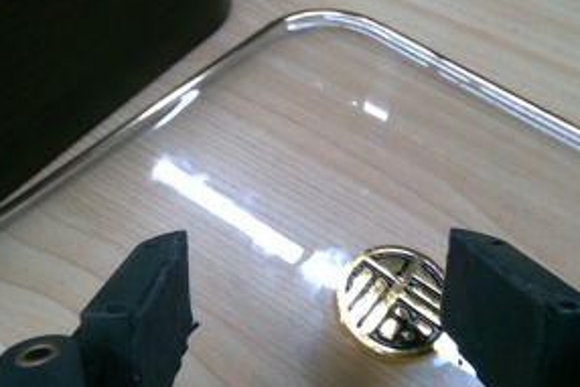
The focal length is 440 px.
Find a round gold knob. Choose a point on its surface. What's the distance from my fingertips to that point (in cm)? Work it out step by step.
Where the fingertips would meet: at (313, 254), depth ≈ 11.2 cm
Round gold knob: at (394, 300), depth ≈ 14.9 cm
Forward = object depth - fingertip depth = 14.9 - 11.2 = 3.7 cm
Right of the fingertips ≈ 3.0 cm
Down from the fingertips ≈ 1.8 cm
Total distance = √(forward² + right² + down²) = √(3.7² + 3.0² + 1.8²) = 5.1 cm
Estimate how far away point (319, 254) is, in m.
0.158
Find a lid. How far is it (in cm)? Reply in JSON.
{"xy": [155, 219], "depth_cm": 16.3}
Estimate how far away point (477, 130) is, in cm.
19.0
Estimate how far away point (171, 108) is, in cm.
19.3
